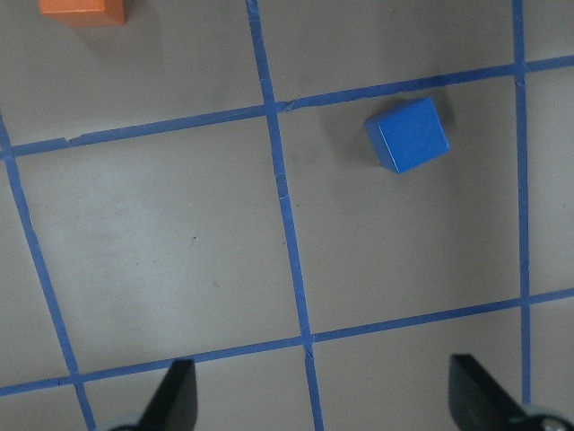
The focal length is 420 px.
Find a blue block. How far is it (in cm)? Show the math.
Pixel: (407, 134)
Opposite edges: (375, 150), (439, 121)
Apparent size = sqrt((439 - 375)^2 + (150 - 121)^2) = 70 px
Actual size ≈ 5.9 cm
Distance from the camera = focal length * actual size / apparent size = 420 * 5.9 / 70 = 35.4 cm
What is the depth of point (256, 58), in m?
0.375
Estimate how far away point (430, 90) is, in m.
0.389
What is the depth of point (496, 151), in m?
0.407
